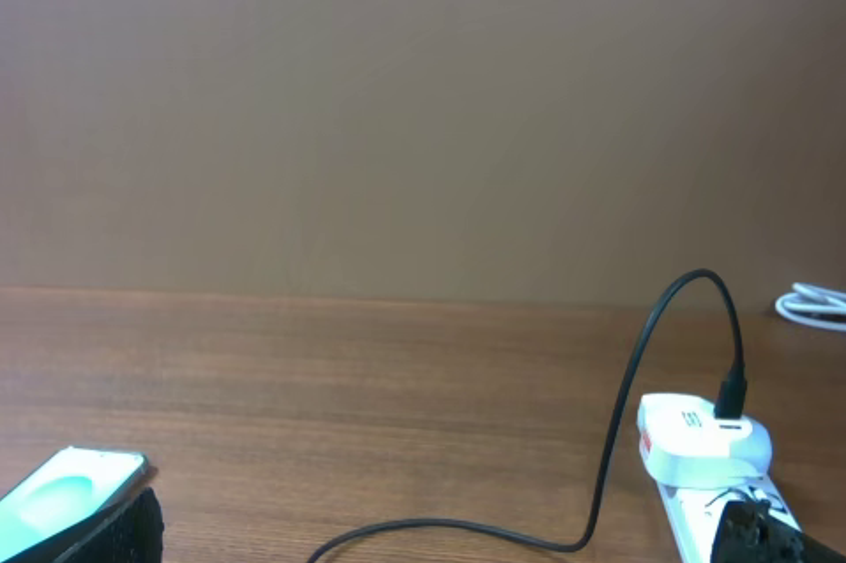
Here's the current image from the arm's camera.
1. Is the phone at (85, 477) leftwards compared to the claw?
yes
2. Estimate how much forward motion is left before the fingertips draw level with the phone at (85, 477). In mm, please. Roughly is fine.
217 millimetres from the fingertips.
